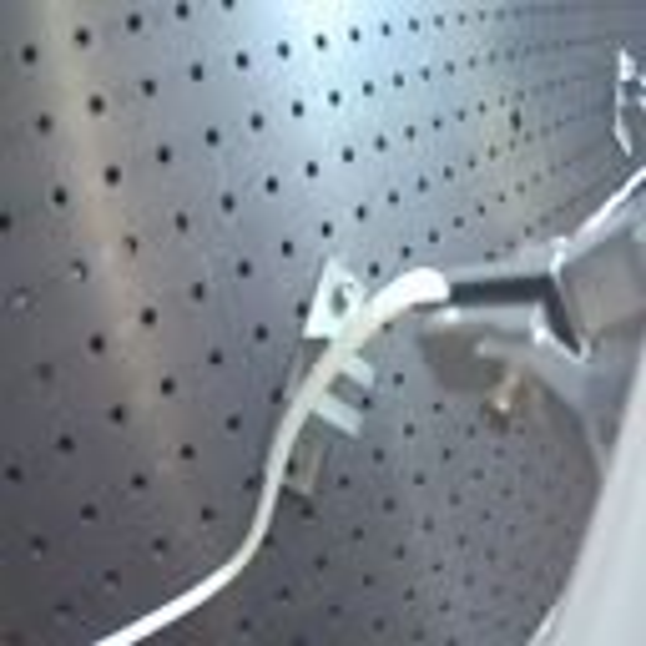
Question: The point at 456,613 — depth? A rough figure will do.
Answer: It's about 33 cm away.

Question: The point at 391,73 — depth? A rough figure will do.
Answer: It's about 30 cm away.

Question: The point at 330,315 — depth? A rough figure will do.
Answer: It's about 27 cm away.

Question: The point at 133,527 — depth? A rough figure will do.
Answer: It's about 21 cm away.

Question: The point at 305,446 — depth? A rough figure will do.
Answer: It's about 26 cm away.

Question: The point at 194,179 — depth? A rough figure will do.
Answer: It's about 23 cm away.

